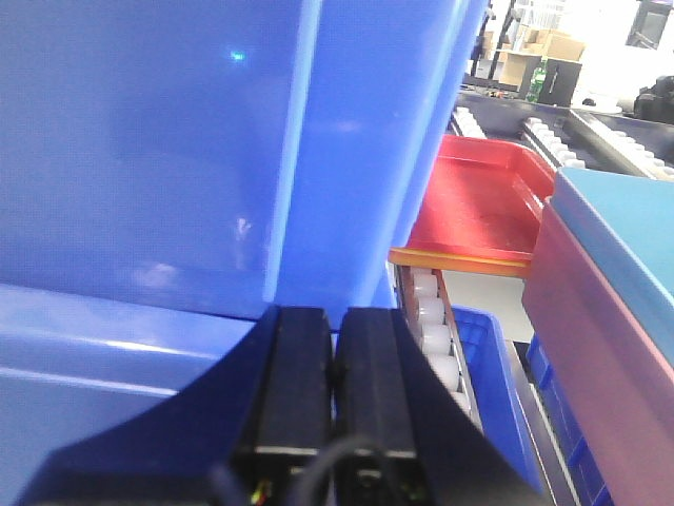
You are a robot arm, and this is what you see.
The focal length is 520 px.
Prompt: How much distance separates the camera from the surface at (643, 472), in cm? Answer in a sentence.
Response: I'd estimate 27.4 centimeters.

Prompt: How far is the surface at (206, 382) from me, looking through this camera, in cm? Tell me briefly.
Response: About 8.5 centimeters from the camera.

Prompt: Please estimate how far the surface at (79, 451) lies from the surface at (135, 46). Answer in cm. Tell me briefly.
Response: approx 12.6 centimeters

